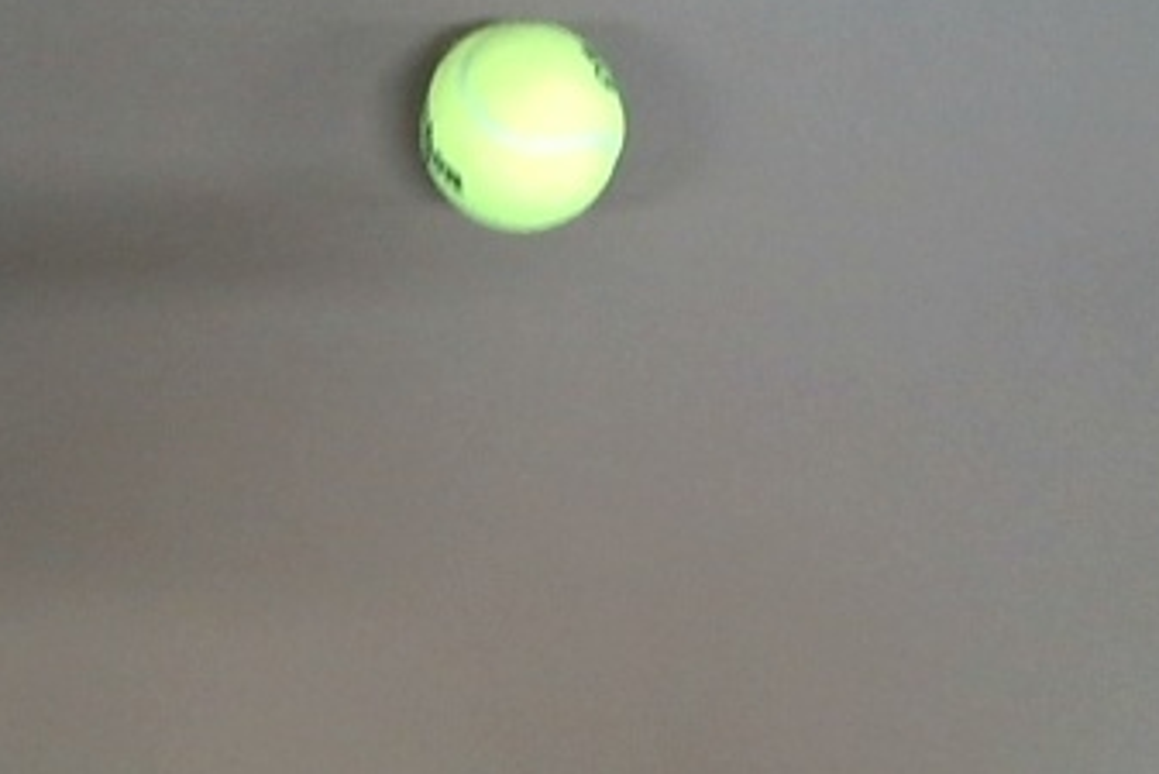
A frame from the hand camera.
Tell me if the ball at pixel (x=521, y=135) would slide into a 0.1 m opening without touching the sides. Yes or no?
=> yes
